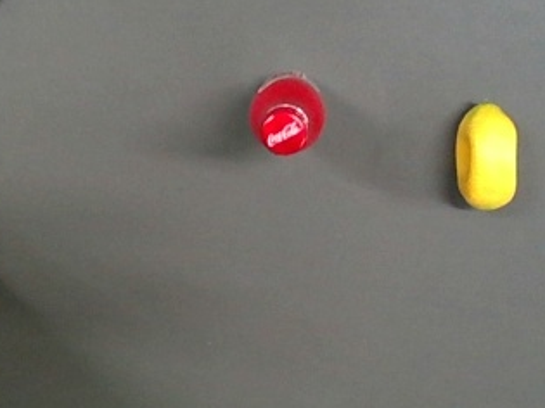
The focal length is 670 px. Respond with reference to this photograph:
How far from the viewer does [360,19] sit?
21.27 inches

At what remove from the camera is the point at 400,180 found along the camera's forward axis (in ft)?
1.876

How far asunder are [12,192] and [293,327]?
27.8cm

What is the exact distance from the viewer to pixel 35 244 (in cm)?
59.5

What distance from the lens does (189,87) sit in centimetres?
55.7

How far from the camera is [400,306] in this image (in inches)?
23.62

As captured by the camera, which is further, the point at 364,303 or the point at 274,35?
the point at 364,303

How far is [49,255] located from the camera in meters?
0.597

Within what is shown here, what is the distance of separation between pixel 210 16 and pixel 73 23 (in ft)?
0.371

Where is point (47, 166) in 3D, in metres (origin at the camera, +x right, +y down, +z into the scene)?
(-0.196, -0.032, 0.577)

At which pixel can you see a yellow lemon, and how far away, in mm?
(487, 156), 515 mm

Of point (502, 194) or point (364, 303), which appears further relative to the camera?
point (364, 303)

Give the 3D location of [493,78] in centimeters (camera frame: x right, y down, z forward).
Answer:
(18.0, -10.2, 54.9)

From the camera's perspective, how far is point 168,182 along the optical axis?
57.8cm

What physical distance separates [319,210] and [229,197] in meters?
0.079

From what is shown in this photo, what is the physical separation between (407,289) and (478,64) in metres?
0.202

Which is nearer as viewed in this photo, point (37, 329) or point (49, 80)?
point (49, 80)

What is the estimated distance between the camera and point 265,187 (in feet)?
1.890
